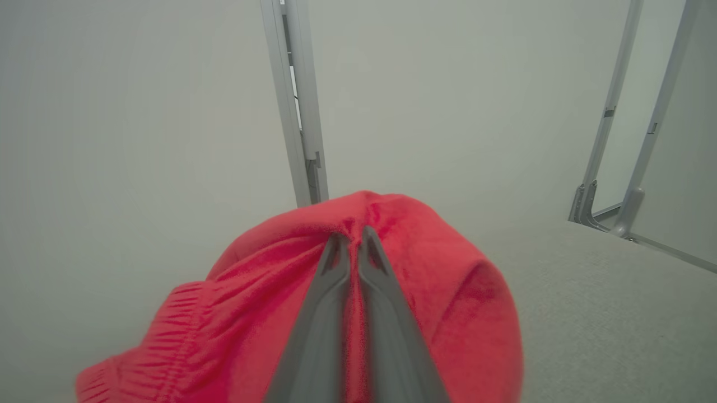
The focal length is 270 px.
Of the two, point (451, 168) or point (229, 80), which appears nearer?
point (229, 80)

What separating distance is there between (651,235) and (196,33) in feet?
4.530

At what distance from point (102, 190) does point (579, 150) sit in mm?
1242

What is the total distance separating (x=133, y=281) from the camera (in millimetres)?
473

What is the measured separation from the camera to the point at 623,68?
78.9cm

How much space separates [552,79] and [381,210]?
85.5 centimetres

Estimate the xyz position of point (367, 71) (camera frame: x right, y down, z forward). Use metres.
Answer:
(0.014, -0.275, 0.526)

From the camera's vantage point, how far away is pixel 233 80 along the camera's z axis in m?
0.438

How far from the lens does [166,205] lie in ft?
1.499

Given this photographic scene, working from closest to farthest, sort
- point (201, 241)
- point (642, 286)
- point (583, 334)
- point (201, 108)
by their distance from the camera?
point (583, 334)
point (642, 286)
point (201, 108)
point (201, 241)

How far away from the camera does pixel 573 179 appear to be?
946 millimetres

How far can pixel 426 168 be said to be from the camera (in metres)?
0.674

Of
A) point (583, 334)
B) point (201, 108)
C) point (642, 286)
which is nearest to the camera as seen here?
point (583, 334)

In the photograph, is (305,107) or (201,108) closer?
(201,108)

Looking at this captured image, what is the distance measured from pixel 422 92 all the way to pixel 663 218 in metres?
0.945

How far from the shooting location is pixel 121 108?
15.14 inches

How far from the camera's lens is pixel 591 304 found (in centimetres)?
32.6

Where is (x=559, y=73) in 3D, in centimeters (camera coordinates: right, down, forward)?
(53.9, -38.2, 72.4)

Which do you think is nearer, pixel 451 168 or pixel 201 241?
pixel 201 241

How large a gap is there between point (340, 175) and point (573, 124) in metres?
0.768

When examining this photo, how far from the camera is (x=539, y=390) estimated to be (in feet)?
0.770

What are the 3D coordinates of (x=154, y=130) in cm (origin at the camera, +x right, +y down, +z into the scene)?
(-31.9, -12.8, 41.3)

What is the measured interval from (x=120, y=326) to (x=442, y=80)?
811mm
